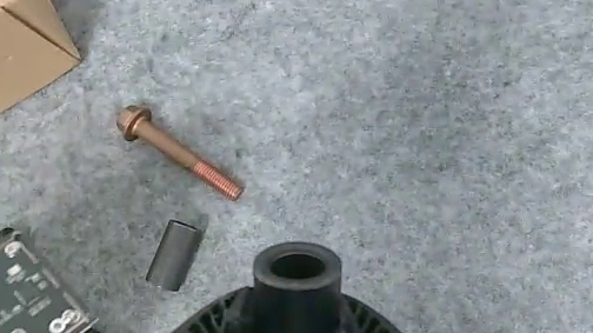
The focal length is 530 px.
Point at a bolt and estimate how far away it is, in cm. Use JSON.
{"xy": [133, 120], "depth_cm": 27.9}
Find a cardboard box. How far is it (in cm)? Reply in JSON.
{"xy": [5, 44], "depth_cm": 25.2}
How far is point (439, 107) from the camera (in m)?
0.281
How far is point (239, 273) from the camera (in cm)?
28.2
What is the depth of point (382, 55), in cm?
28.6
